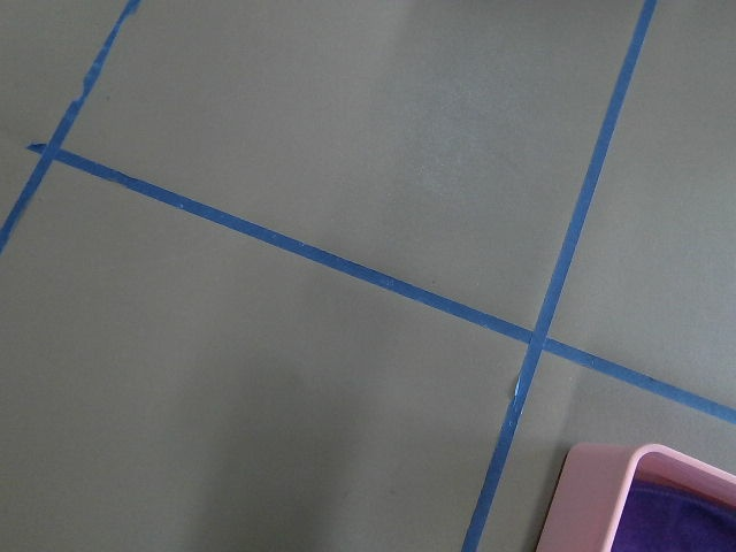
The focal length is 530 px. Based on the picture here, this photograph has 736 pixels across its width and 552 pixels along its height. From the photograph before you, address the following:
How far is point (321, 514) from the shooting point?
1.213 ft

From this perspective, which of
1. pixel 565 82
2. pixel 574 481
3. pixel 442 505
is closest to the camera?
pixel 574 481

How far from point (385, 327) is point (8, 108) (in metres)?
0.341

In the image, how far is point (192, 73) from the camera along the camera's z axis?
425mm

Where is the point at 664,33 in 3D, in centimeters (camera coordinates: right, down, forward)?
(24.9, -20.2, 44.4)

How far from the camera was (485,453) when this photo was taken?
379mm

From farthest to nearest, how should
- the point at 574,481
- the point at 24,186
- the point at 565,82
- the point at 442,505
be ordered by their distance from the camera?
1. the point at 565,82
2. the point at 24,186
3. the point at 442,505
4. the point at 574,481

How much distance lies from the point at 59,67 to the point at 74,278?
174 millimetres

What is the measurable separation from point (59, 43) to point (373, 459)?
0.409 metres

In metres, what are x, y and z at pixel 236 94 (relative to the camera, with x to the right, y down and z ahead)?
(-0.105, -0.143, 0.422)

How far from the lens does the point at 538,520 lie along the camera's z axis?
0.373 metres

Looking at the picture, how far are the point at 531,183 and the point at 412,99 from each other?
0.116 m

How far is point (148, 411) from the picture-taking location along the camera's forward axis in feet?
1.241

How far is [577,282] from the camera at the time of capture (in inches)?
15.88

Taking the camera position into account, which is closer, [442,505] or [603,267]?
[442,505]

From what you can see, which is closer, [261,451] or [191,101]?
[261,451]

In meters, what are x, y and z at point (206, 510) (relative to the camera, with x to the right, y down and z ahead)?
(-0.112, 0.164, 0.368)

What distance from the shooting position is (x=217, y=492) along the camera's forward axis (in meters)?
0.370

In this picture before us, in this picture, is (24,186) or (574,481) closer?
(574,481)

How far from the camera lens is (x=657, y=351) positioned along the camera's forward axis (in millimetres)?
396

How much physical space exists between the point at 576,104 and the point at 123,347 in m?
0.398

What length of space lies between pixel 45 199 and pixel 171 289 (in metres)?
0.121

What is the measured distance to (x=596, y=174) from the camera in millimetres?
419
